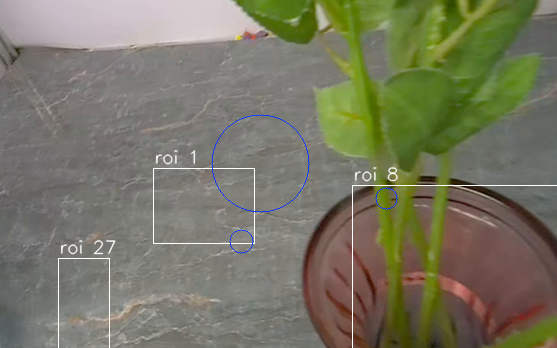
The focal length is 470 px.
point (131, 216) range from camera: 55.0 cm.
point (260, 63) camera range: 69.5 cm.
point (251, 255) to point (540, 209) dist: 25.6 cm.
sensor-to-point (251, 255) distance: 49.1 cm.
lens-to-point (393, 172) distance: 21.7 cm.
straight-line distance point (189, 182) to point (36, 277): 21.1 cm.
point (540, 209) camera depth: 48.1 cm.
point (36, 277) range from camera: 51.3 cm.
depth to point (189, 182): 56.9 cm.
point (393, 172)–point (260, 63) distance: 50.7 cm.
